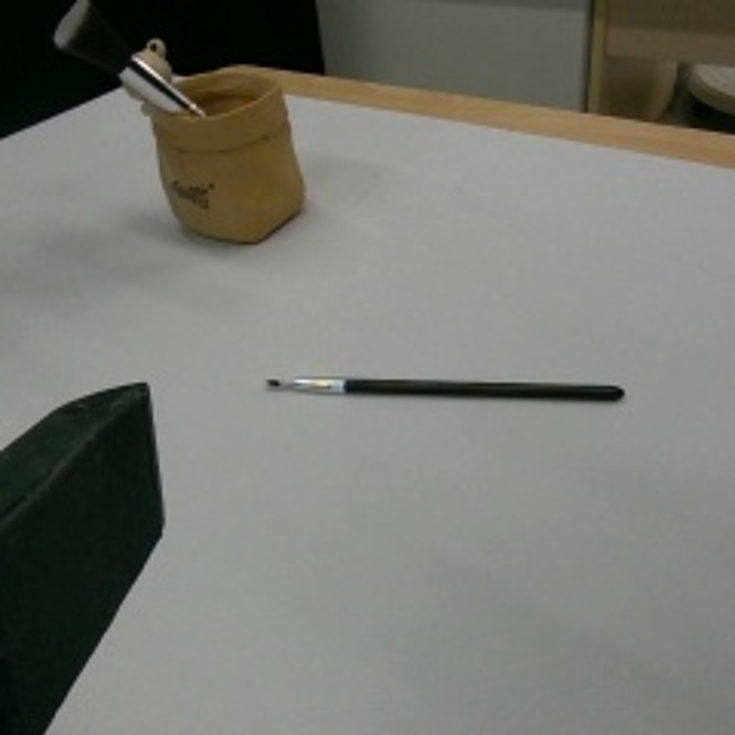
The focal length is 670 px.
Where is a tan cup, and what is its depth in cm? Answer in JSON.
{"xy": [228, 160], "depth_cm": 35.8}
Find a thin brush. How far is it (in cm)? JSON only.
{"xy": [87, 38], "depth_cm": 31.0}
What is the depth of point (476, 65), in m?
1.527
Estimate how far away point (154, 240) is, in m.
0.408
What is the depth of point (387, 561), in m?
0.222
